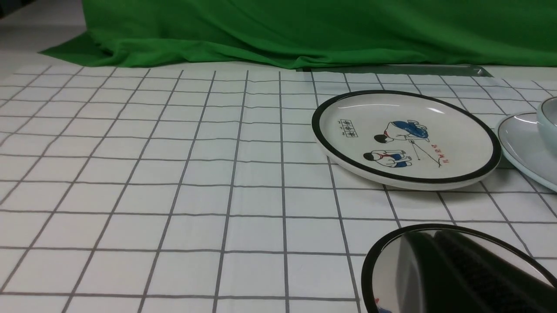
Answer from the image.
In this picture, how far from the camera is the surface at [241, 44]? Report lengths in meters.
0.603 meters
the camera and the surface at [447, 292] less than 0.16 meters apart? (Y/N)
Y
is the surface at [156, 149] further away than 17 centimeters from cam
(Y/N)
Y
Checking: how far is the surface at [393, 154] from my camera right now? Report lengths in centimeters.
40.1 centimeters
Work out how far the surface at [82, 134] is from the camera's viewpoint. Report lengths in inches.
16.4 inches
